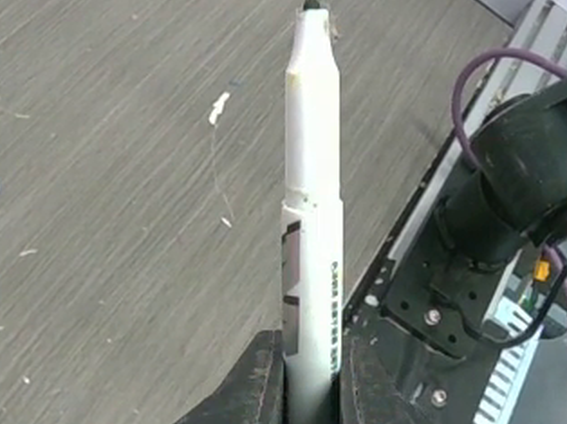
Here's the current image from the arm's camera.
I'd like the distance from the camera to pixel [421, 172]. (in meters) About 0.548 meters.
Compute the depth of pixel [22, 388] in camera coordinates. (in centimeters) About 38.0 centimeters.
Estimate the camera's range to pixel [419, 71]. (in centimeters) About 60.1 centimeters.
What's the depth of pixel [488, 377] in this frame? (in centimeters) About 47.3 centimeters.
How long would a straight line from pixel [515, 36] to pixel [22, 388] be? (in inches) About 20.6 inches.
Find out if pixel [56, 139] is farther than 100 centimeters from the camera No.
